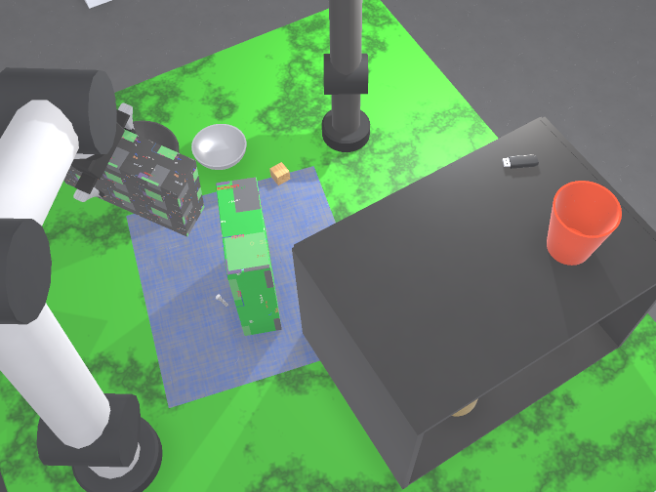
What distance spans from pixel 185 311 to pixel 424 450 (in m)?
0.456

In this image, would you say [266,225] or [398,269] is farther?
[266,225]

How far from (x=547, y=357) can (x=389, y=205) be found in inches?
15.65

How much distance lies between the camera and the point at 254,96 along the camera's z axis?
59.68 inches

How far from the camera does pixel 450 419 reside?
1.159 meters

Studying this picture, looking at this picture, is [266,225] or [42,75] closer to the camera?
[42,75]

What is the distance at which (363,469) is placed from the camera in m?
1.134

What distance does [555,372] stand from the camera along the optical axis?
119.3 cm

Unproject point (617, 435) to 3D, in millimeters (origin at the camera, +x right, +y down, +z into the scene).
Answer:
(452, 296, 1148)

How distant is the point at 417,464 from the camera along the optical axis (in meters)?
1.126

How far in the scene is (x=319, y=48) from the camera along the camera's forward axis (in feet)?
5.184

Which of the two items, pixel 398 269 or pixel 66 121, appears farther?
pixel 398 269

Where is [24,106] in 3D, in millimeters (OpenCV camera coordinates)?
(-326, -150, 826)

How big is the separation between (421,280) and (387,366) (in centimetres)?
12.9

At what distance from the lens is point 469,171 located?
1067mm

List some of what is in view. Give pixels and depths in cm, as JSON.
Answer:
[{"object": "box", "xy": [248, 256], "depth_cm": 107.9}, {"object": "cube", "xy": [279, 174], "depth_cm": 138.4}, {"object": "bowl", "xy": [219, 146], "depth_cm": 144.7}, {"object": "cup", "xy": [582, 217], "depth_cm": 98.8}]

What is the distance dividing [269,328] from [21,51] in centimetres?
165.5

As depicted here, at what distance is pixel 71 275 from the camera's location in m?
1.316
